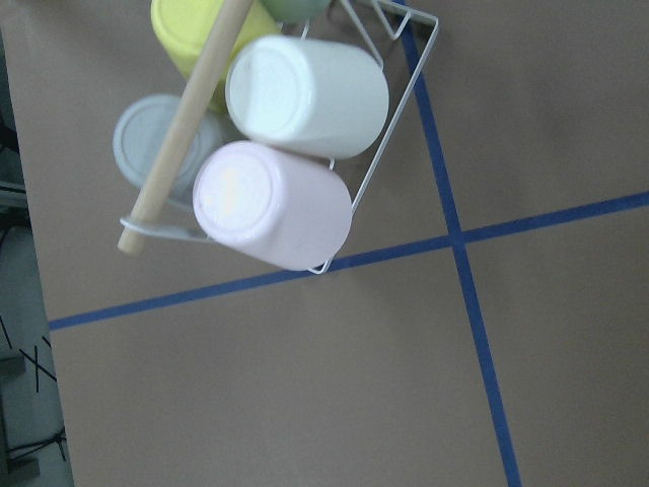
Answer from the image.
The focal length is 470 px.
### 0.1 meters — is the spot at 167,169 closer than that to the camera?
No

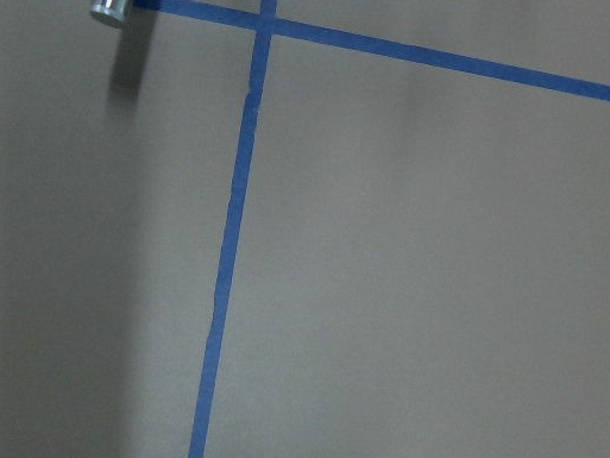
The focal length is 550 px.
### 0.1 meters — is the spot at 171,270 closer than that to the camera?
No

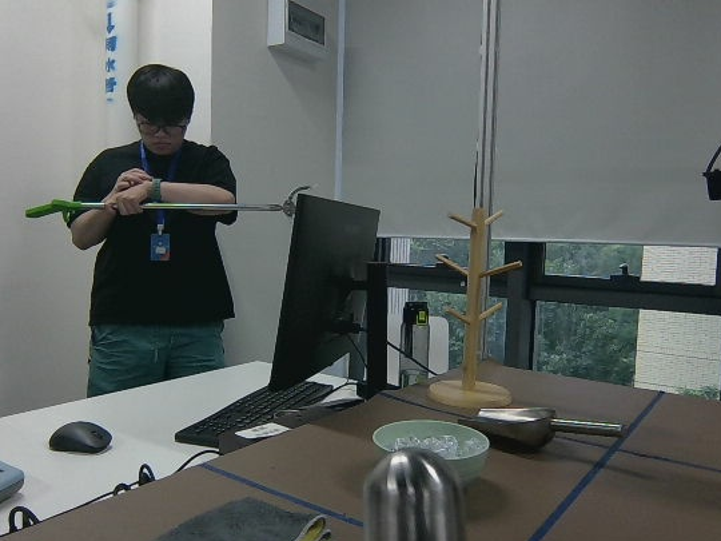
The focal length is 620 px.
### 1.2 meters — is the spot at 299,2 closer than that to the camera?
No

